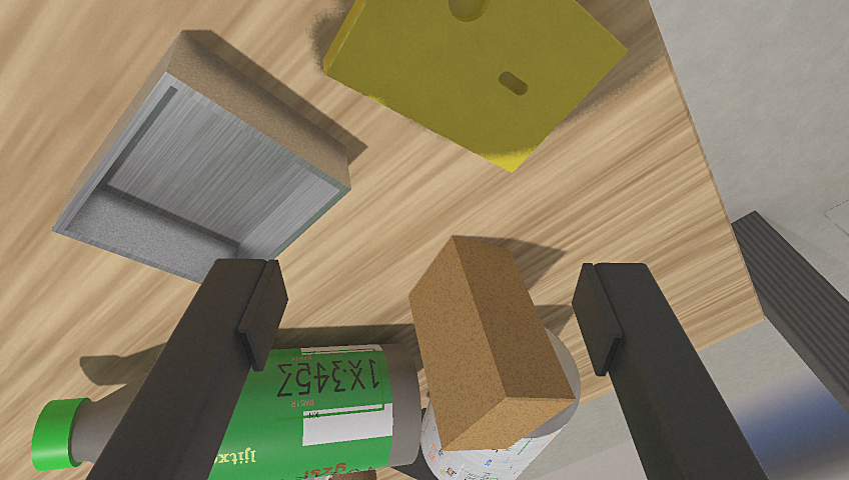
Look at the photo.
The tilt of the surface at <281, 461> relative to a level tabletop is 25°.
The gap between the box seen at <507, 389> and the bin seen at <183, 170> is 70 mm.
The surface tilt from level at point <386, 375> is 89°.
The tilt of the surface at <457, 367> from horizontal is 90°.
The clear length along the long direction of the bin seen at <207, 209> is 63 mm.
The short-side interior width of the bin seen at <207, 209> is 55 mm.
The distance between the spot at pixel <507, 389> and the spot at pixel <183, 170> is 136 mm.
